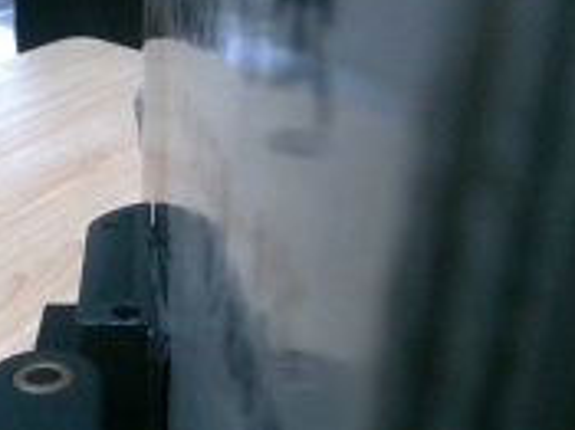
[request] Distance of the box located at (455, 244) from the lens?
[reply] It's 4.4 cm away.
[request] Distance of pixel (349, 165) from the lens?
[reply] It's 4.8 cm away.
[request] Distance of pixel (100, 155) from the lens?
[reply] It's 46.7 cm away.
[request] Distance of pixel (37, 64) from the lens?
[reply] It's 60.2 cm away.
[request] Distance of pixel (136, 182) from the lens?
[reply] It's 44.2 cm away.
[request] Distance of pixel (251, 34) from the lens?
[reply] It's 6.8 cm away.
